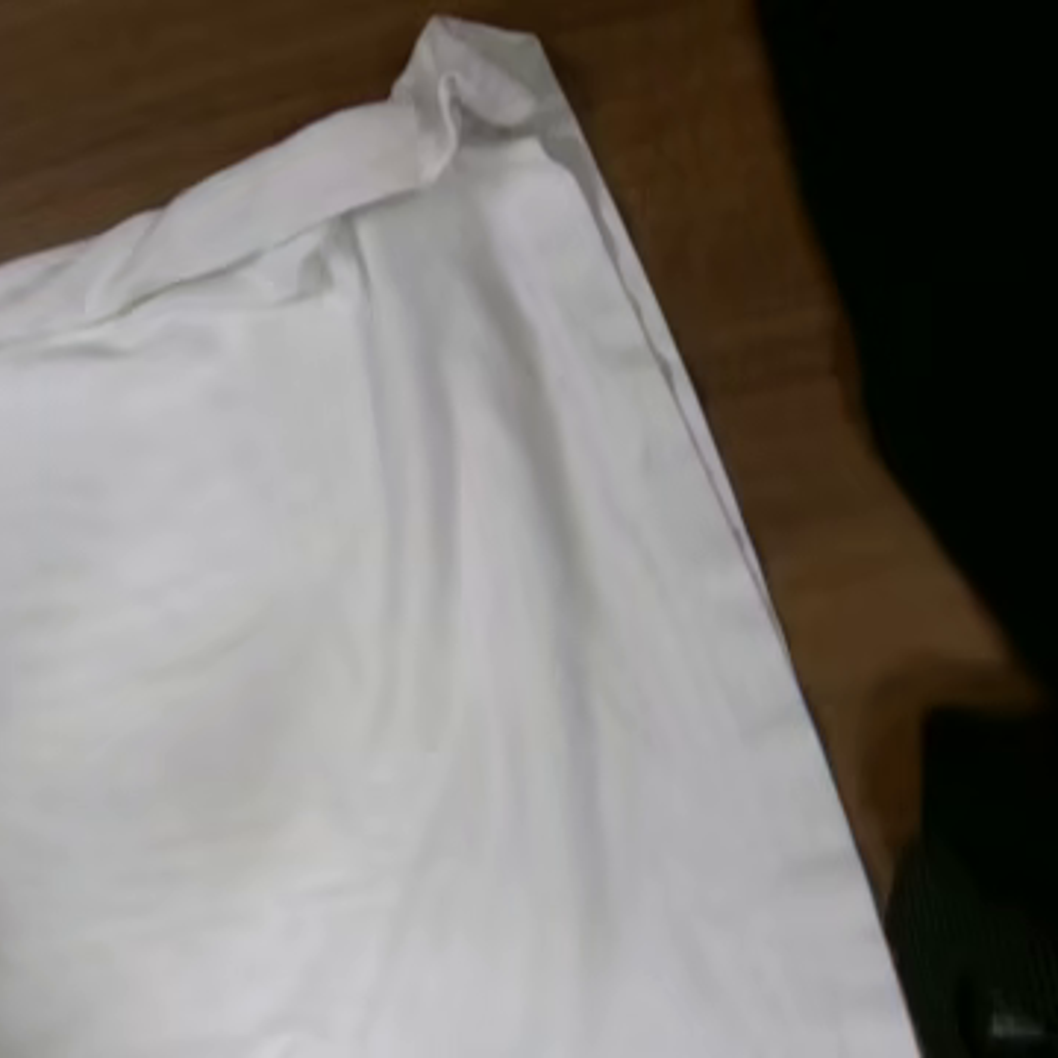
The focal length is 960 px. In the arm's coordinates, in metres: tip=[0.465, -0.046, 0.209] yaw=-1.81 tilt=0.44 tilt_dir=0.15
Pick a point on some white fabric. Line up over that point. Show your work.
White fabric: pixel (183, 556)
Spot straight below the gripper: (576, 621)
Gap right in the image ≈ -0.138 m
Gap up in the image ≈ 0.019 m
Image right, in the arm's axes = (cos(yaw), sin(yaw)) = (cos(-1.81), sin(-1.81)) = (-0.237, -0.972)
Image up, in the arm's axes = (-sin(yaw), cos(yaw)) = (0.972, -0.237)
Move = gap right * image right + gap up * image up = -0.138 * (-0.237, -0.972) + 0.019 * (0.972, -0.237) = (0.051, 0.130) m
Target = tip + move = (0.465, -0.046) + (0.051, 0.130) = (0.516, 0.084) m
Length of the move = sqrt(0.051^2 + 0.130^2) = 0.140 m
Already lined up (within 0.02 m)? 0.140 >= 0.02, so no
